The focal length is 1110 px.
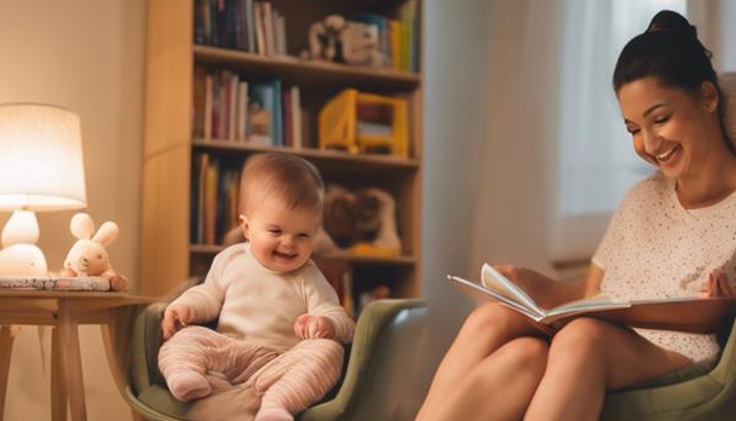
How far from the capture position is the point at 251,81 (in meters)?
3.83

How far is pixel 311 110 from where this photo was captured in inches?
159

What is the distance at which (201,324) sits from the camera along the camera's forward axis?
2449 millimetres

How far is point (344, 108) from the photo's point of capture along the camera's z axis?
3.80m

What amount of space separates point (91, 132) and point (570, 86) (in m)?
1.63

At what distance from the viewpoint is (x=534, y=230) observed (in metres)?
3.86

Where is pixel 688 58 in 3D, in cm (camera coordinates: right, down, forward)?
(62, -29, 212)

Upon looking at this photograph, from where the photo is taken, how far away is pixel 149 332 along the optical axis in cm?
234

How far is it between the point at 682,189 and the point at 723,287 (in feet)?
1.07

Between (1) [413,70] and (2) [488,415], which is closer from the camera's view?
(2) [488,415]

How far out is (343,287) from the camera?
142 inches

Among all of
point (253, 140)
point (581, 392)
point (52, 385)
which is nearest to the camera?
point (581, 392)

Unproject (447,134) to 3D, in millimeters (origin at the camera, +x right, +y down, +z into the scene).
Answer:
(313, -298, 4361)

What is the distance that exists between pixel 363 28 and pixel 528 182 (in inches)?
31.1

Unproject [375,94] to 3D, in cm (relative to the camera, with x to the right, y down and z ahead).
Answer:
(3, -41, 399)

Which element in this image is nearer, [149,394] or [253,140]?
[149,394]

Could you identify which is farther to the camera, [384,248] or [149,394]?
[384,248]

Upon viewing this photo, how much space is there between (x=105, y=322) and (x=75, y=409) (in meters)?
0.25

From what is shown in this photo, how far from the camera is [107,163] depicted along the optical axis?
12.1ft

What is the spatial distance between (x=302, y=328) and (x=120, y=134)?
1645mm

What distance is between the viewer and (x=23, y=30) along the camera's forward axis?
3598mm

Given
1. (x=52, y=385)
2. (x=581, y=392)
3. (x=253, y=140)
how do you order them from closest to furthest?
(x=581, y=392)
(x=52, y=385)
(x=253, y=140)

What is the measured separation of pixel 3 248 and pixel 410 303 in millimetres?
1612
